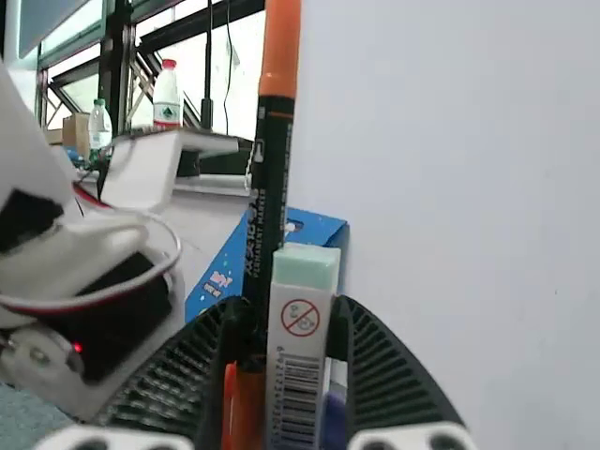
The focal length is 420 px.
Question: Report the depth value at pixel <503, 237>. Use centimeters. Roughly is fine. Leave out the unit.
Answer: 42

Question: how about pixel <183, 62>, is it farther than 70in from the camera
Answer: no

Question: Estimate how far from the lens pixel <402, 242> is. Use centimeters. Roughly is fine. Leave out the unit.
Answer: 49

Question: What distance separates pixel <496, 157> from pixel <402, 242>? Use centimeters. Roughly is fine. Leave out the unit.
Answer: 13

